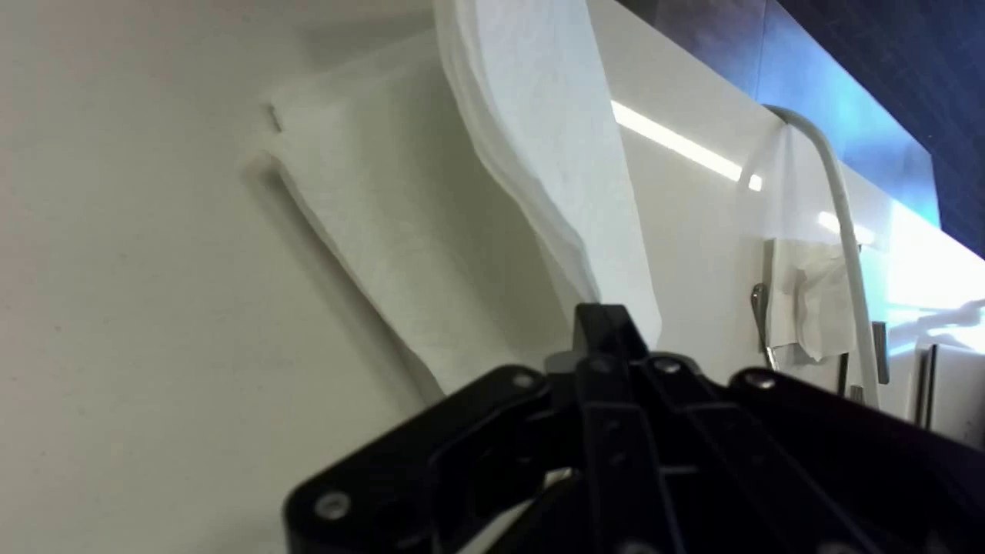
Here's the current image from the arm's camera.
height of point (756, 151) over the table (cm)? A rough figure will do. 0
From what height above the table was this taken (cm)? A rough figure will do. 19
